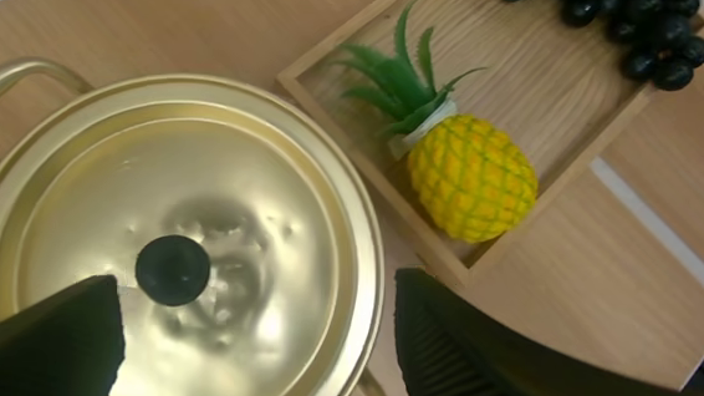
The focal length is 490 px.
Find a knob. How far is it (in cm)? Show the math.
Pixel: (172, 269)
Opposite edges: (134, 271), (210, 271)
Size in the image = 210 - 134 = 76 px
Actual size ≈ 2.9 cm
Depth = focal length × actual size / size in the image = 490 × 2.9 / 76 = 18.7 cm
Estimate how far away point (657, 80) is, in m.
0.299
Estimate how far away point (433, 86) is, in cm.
25.3
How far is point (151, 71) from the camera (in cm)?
28.9
